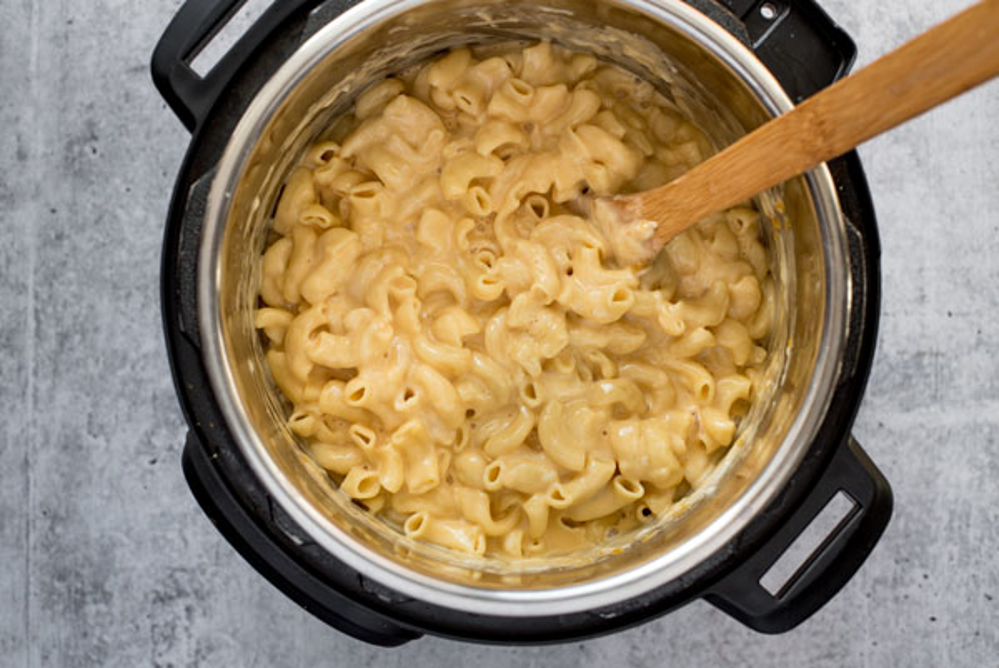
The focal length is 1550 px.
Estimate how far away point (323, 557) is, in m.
0.609
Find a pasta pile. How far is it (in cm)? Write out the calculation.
Position in the image: (506, 307)
Endpoints: (372, 92), (641, 522)
Span in the image = sqrt((641 - 372)**2 + (522 - 92)**2) = 507 px
Real span ~ 21.0 cm
Depth = focal length * real span / span in the image = 1550 * 21.0 / 507 = 64.2 cm
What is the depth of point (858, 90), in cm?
51.4
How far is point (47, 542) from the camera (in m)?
0.725
